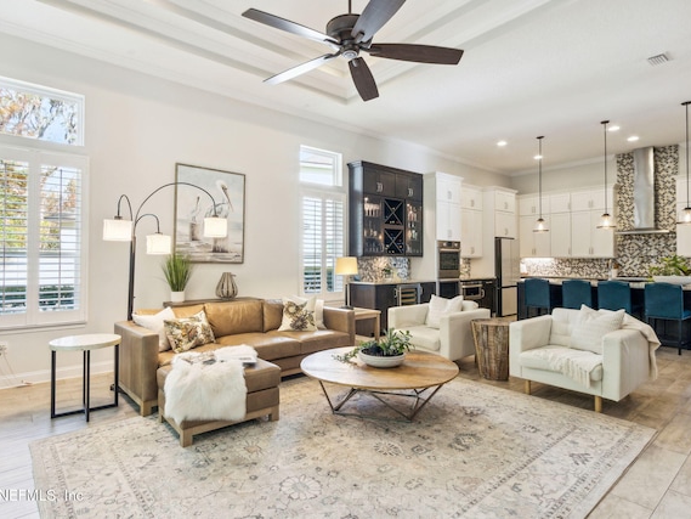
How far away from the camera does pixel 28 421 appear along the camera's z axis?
3101mm

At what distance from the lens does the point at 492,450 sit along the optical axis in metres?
2.69

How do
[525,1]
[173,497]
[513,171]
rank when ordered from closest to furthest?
[173,497], [525,1], [513,171]

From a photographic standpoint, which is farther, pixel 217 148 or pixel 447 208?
pixel 447 208

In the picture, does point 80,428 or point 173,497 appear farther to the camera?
point 80,428

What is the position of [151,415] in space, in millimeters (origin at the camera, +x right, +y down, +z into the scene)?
(-1598, 1276, 3270)

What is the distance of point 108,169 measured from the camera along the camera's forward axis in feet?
14.4

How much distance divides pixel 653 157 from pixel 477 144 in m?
3.39

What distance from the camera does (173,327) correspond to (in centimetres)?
373

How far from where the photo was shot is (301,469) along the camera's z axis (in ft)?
7.94

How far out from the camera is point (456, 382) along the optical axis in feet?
13.6

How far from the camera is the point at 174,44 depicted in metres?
4.13

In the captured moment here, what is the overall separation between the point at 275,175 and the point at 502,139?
4405 millimetres

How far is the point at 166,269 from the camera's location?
188 inches

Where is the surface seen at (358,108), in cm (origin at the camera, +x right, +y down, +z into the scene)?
(19, -222, 593)

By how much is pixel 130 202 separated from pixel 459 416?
4085mm

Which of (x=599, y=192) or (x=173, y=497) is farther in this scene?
(x=599, y=192)

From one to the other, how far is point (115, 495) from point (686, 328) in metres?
7.14

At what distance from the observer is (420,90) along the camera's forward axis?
5.29 m

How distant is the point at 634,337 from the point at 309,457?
293cm

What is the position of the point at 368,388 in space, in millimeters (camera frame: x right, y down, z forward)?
(157, 886, 2770)

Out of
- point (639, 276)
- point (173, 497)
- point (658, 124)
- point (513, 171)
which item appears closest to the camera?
point (173, 497)

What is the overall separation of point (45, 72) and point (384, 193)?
4790 mm
